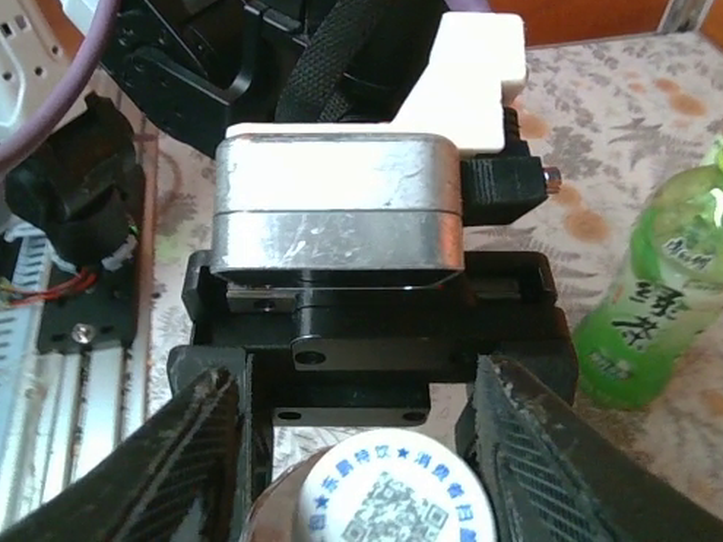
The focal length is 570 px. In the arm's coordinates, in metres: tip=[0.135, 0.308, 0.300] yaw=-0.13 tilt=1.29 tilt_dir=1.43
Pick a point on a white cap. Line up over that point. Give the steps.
White cap: pixel (389, 484)
Spot straight below the gripper: below the image
Gap right in the image ≈ 0.004 m
Gap up in the image ≈ -0.018 m (measured parallel to the ground, though from here the point appears above the landing spot)
Image right, in the arm's axes = (cos(yaw), sin(yaw)) = (cos(-0.13), sin(-0.13)) = (0.992, -0.130)
Image up, in the arm's axes = (-sin(yaw), cos(yaw)) = (0.130, 0.992)
Move = gap right × image right + gap up × image up = 0.004 × (0.992, -0.130) + (-0.018) × (0.130, 0.992) = (0.002, -0.018) m
New position = tip + move = (0.135, 0.308) + (0.002, -0.018) = (0.137, 0.290) m
Distance to move = √(0.002² + (-0.018)²) = 0.018 m
Already lined up (within 0.02 m)? 0.018 < 0.02, so yes
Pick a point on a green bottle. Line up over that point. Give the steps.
Green bottle: pixel (710, 234)
Spot straight below the gripper: below the image
Gap right in the image ≈ 0.177 m
Gap up in the image ≈ 0.141 m
Image right, in the arm's axes = (cos(yaw), sin(yaw)) = (cos(-0.13), sin(-0.13)) = (0.992, -0.130)
Image up, in the arm's axes = (-sin(yaw), cos(yaw)) = (0.130, 0.992)
Move = gap right × image right + gap up × image up = 0.177 × (0.992, -0.130) + 0.141 × (0.130, 0.992) = (0.194, 0.117) m
New position = tip + move = (0.135, 0.308) + (0.194, 0.117) = (0.329, 0.425) m
Distance to move = √(0.194² + 0.117²) = 0.227 m
Already lined up (within 0.02 m)? 0.227 ≥ 0.02, so no
